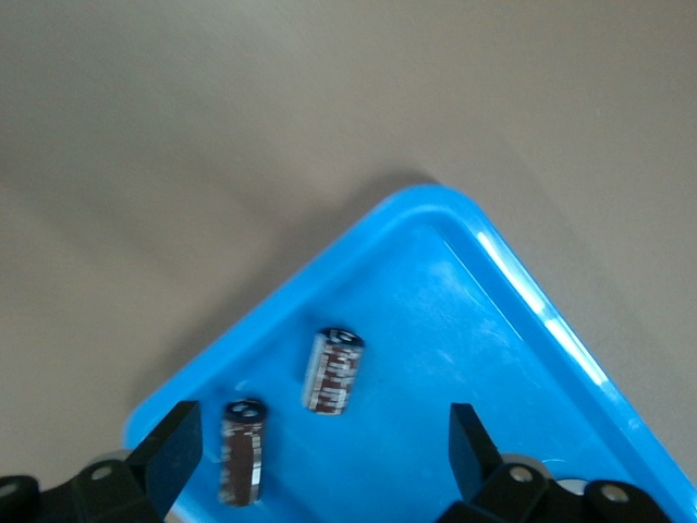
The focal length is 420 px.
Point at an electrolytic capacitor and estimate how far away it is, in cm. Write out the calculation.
Pixel: (245, 414)
Edges: (223, 451), (261, 454)
Size in the image = √((261 − 223)² + (454 − 451)²) = 38 px
Physical size ≈ 2.3 cm
Distance = focal length × physical size / size in the image = 420 × 2.3 / 38 = 25.4 cm
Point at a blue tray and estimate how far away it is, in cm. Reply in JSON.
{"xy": [455, 324], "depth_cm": 26.8}
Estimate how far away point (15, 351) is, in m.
0.280
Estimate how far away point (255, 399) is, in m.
0.281
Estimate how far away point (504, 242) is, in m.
0.227
